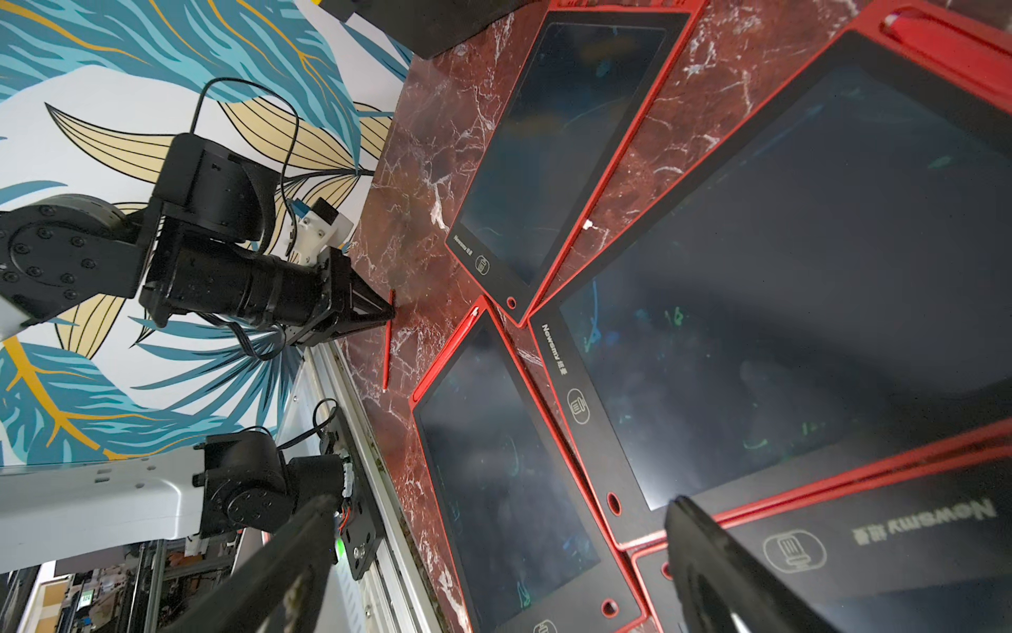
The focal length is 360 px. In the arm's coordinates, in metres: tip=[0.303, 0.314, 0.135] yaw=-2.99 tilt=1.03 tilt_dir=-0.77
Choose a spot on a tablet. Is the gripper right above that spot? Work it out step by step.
Tablet: pixel (781, 335)
Where the gripper would land: (671, 475)
Offset right in the picture ≈ 0.055 m
Offset up in the picture ≈ 0.056 m
Picture right, in the arm's axes = (cos(yaw), sin(yaw)) = (cos(-2.99), sin(-2.99)) = (-0.989, -0.151)
Picture up, in the arm's axes = (-sin(yaw), cos(yaw)) = (0.151, -0.989)
Move = offset right · picture right + offset up · picture up = 0.055 · (-0.989, -0.151) + 0.056 · (0.151, -0.989) = (-0.046, -0.064) m
New position = tip + move = (0.303, 0.314) + (-0.046, -0.064) = (0.257, 0.250) m
Length of the move = √((-0.046)² + (-0.064)²) = 0.079 m
Lined up (within 0.02 m)? 0.079 ≥ 0.02, so no
